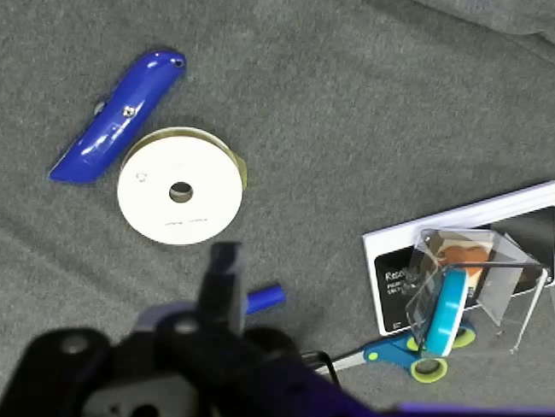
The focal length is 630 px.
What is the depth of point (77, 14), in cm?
45.5
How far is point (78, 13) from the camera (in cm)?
45.6
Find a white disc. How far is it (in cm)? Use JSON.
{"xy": [182, 187], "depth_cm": 52.3}
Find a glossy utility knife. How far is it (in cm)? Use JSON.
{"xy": [106, 140], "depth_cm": 49.1}
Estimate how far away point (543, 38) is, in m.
0.541
